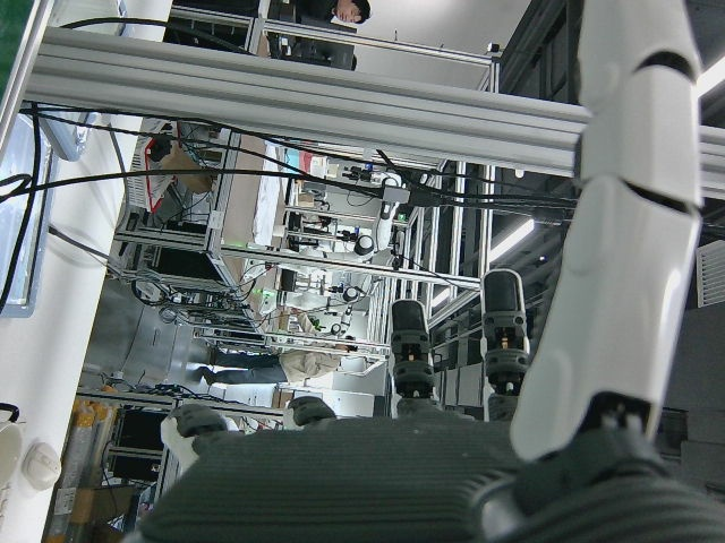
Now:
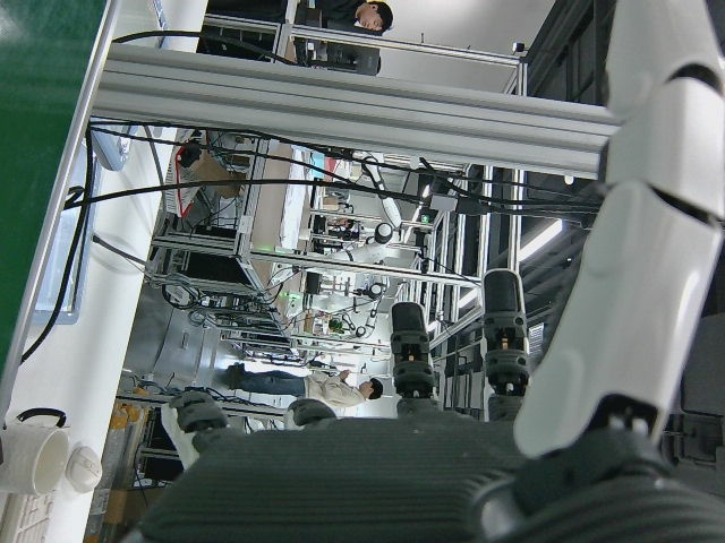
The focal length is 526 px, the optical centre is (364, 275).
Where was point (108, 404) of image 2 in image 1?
[67, 399]
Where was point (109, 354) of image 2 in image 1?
[68, 349]
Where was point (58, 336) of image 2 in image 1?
[10, 329]
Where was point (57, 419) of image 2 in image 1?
[9, 413]
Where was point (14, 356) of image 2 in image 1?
out of view
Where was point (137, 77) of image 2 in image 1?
[85, 63]
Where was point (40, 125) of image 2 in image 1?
out of view
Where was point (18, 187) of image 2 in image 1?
out of view
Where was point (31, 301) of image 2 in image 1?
out of view
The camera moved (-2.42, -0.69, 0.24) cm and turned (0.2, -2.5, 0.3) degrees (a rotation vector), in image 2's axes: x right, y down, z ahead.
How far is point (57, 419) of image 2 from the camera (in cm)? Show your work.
Match in image 1: (9, 413)
Lens distortion: small
Corrected for the turn = (9, 413) rotated by (-0.2, 2.5, -0.3) degrees = (42, 413)
Parallax in x = 42 - 57 = -15 px
Pixels from centre = 42 - 364 = -322 px
Depth = (focal length * move right - pixels from centre * move ahead) / parallax = (526 * (-2.42) - (-322) * 0.24) / (-15) = (-1272.92 - (-77.28)) / (-15) = -1195.64 / (-15) = 79.7 cm
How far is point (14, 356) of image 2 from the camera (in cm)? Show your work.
Match in image 1: out of view, so can't triangulate
Depth ≈ 27.9 cm
